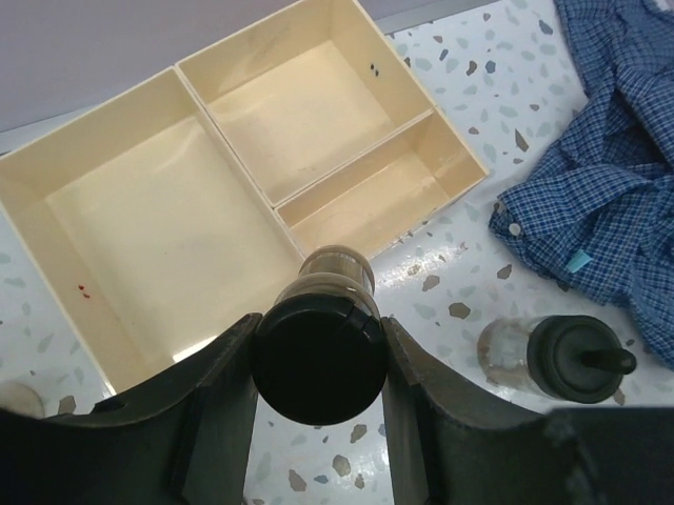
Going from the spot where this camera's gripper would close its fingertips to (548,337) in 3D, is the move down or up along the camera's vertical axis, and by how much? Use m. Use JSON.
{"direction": "down", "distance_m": 0.033}

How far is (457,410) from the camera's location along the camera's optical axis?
2.62 inches

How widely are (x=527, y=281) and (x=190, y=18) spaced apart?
15.81 inches

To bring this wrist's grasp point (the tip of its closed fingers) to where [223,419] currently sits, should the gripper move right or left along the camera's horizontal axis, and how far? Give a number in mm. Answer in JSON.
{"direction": "left", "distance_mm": 19}

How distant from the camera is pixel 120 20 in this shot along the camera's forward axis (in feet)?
1.107

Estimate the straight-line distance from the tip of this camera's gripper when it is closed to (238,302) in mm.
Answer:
241

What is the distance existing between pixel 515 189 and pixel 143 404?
381mm

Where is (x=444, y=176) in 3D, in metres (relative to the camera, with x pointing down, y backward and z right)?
(-0.077, -0.397, 0.098)

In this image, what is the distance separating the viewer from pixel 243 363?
11.2cm

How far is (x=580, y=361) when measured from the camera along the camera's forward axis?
283 mm

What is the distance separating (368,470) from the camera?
1.181 ft

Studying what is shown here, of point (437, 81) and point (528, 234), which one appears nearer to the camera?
point (528, 234)

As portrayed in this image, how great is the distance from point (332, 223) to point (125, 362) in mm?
211

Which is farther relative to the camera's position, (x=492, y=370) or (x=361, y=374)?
(x=492, y=370)

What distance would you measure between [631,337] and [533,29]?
0.353 metres

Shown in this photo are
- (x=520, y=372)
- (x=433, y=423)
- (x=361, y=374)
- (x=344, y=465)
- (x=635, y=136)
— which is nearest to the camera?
(x=433, y=423)

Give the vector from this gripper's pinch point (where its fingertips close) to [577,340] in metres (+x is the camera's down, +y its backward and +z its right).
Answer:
(0.035, -0.136, 0.172)

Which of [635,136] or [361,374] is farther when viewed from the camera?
[635,136]

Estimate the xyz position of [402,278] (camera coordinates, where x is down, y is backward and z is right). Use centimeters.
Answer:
(2.2, -39.6, 5.7)

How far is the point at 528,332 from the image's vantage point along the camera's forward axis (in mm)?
312

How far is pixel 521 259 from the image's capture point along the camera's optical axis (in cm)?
39.0

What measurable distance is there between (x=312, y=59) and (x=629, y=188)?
12.68 inches

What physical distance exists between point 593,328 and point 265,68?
0.371 meters

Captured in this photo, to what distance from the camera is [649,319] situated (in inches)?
14.02

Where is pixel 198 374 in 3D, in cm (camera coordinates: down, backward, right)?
(2.6, -8.9, -3.2)

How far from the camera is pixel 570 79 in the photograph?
45.8 centimetres

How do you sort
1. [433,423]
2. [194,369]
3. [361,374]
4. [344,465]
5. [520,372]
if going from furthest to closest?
1. [344,465]
2. [520,372]
3. [361,374]
4. [194,369]
5. [433,423]
